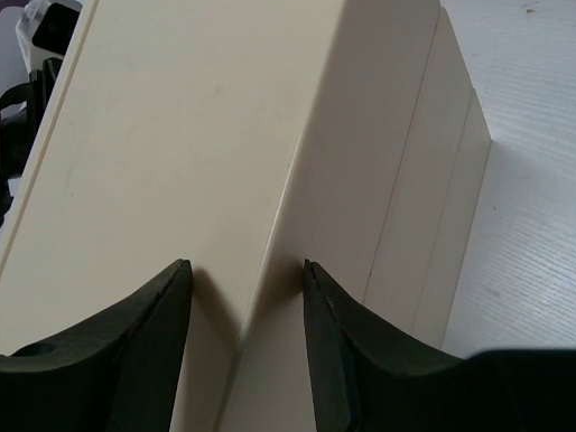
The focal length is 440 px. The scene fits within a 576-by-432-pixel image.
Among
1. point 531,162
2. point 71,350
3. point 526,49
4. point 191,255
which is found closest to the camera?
point 71,350

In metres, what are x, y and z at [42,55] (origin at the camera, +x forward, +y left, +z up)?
(0.348, 0.201, 0.132)

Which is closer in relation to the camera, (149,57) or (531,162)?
(149,57)

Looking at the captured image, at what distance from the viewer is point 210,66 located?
16.6cm

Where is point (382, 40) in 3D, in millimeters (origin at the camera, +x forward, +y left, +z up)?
(159, -34, 63)

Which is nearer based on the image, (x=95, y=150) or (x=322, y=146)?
(x=322, y=146)

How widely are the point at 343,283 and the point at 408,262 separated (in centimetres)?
6.6

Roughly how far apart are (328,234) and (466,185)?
17.5 centimetres

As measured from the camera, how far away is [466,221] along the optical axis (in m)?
0.307

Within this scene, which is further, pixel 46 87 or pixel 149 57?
pixel 46 87

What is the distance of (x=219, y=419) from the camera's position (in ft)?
0.394

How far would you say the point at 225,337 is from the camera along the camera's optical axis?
12.7 cm

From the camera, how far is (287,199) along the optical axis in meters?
0.130

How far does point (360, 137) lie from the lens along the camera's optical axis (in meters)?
0.156

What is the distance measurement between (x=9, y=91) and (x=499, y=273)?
40.7 centimetres

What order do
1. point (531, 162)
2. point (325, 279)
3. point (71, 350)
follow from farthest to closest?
1. point (531, 162)
2. point (325, 279)
3. point (71, 350)

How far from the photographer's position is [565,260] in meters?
0.296

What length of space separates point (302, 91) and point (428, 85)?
3.52 inches

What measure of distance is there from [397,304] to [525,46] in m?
0.252

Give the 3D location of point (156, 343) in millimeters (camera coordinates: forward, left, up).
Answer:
(97, 30, -29)

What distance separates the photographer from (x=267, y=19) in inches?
6.05

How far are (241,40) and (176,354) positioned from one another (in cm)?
11.0

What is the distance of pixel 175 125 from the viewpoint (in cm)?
16.8
